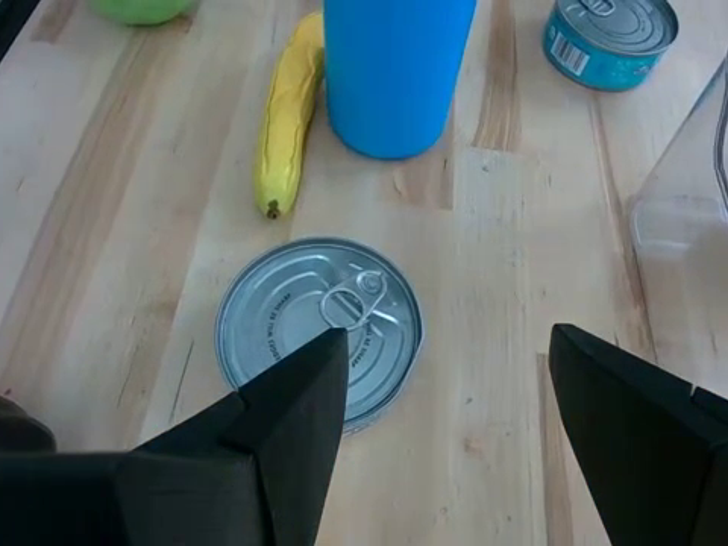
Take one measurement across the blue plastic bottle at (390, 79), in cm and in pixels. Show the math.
True size ≈ 6.7 cm
Edges: (326, 79), (455, 79)
Size in the image = 455 − 326 = 129 px
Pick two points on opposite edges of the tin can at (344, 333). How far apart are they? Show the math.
True size ≈ 8.4 cm
Edges: (230, 289), (413, 361)
Size in the image = √((413 − 230)² + (361 − 289)²) = 197 px
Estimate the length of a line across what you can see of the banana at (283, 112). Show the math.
True size ≈ 2.3 cm
Edges: (266, 109), (309, 118)
Size in the image = √((309 − 266)² + (118 − 109)²) = 44 px
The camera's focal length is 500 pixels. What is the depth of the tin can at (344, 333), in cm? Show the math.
Depth = focal length × true size / size in the image = 500 × 8.4 / 197 = 21.3 cm
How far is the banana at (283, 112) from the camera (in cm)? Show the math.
Depth = focal length × true size / size in the image = 500 × 2.3 / 44 = 26.1 cm
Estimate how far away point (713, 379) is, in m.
0.25
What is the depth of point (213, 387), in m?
0.22
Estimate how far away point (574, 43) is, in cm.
32.5
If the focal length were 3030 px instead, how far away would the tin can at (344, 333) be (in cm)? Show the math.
Depth = focal length × true size / size in the image = 3030 × 8.4 / 197 = 129.2 cm
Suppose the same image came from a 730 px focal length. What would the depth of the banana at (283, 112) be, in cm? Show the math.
Depth = focal length × true size / size in the image = 730 × 2.3 / 44 = 38.2 cm
